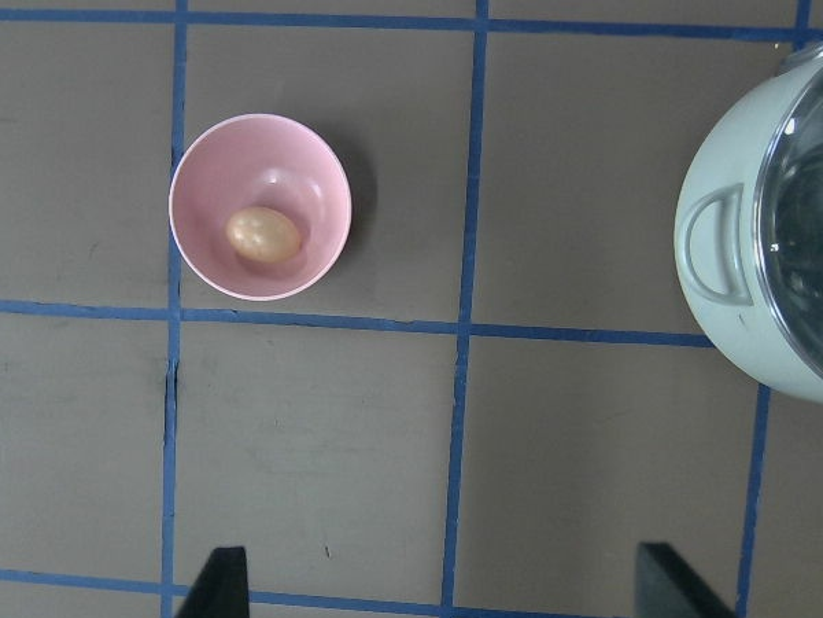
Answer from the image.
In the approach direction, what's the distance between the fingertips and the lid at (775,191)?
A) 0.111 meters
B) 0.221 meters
B
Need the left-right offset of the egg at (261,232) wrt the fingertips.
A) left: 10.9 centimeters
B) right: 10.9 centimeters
A
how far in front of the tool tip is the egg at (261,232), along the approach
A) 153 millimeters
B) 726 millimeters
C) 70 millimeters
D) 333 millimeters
D
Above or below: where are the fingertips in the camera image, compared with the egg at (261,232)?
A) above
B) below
B
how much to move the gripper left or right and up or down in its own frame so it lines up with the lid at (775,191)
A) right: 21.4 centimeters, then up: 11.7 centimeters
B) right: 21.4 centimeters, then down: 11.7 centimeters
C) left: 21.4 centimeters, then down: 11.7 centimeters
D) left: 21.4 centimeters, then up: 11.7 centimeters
A
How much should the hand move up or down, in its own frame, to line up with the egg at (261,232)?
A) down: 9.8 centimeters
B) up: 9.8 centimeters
B
